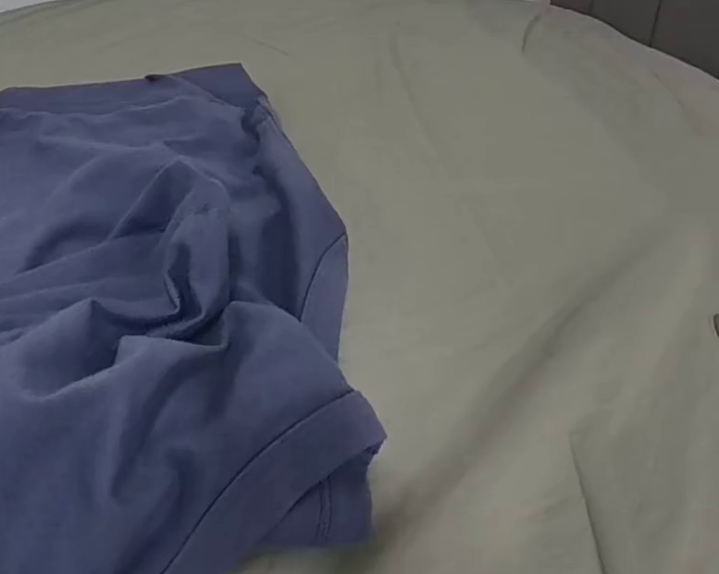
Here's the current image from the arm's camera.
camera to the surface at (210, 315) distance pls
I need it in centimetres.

17.7 centimetres.

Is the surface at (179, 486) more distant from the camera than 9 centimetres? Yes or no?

Yes.

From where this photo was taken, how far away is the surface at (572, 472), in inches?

7.3 inches.

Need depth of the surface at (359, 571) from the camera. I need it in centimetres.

14.5 centimetres.

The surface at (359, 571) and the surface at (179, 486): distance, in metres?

0.062 metres.

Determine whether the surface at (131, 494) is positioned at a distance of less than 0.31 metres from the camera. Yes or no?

Yes.

